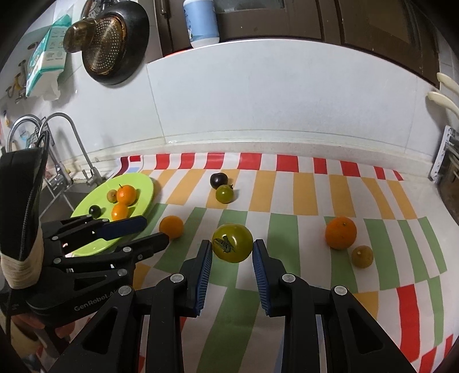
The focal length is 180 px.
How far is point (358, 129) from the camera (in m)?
0.275
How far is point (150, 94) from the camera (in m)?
0.315
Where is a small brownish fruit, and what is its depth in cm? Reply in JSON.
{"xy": [362, 257], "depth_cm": 15.0}
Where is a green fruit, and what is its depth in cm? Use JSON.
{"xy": [224, 194], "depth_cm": 26.3}
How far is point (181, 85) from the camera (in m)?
0.296
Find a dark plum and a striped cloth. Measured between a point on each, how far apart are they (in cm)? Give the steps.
Dark plum: pixel (219, 180), depth ≈ 28.9 cm
Striped cloth: pixel (287, 201), depth ≈ 26.2 cm
Difference in the image plane ≈ 11.1 cm
Depth difference = 28.9 - 26.2 = 2.7 cm
Total distance = √(difference in the image plane² + depth difference²) = √(11.1² + 2.7²) = 11.4 cm
